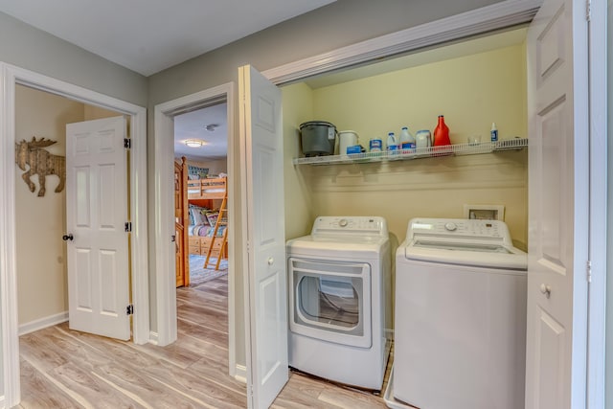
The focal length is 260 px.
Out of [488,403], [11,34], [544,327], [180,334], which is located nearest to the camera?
[544,327]

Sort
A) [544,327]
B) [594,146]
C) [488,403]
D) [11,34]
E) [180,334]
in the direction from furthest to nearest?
[180,334] → [11,34] → [488,403] → [544,327] → [594,146]

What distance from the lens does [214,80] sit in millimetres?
1951

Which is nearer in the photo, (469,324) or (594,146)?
(594,146)

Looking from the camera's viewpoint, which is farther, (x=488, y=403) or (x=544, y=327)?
(x=488, y=403)

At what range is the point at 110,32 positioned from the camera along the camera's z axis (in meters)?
1.75

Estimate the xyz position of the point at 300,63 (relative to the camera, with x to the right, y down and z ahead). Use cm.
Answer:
(-4, -87, 159)

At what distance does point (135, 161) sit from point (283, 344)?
1949 mm

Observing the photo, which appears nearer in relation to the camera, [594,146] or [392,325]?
[594,146]

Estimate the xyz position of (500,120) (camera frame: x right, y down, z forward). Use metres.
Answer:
(1.48, -0.64, 1.97)

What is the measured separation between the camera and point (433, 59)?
2.13m

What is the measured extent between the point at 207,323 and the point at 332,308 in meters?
1.56

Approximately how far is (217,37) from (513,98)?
221cm

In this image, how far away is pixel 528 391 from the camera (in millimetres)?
1154

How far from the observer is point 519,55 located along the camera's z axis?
1.89 metres

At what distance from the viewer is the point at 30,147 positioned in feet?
8.31

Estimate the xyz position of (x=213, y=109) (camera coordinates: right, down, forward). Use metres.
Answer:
(-1.12, -1.14, 3.09)

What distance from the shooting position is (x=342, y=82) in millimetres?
2516

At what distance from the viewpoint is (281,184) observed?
1736 mm

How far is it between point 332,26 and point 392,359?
2382 millimetres

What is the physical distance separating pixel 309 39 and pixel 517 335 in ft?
6.49

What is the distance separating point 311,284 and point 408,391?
0.86 meters

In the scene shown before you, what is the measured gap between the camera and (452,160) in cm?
210
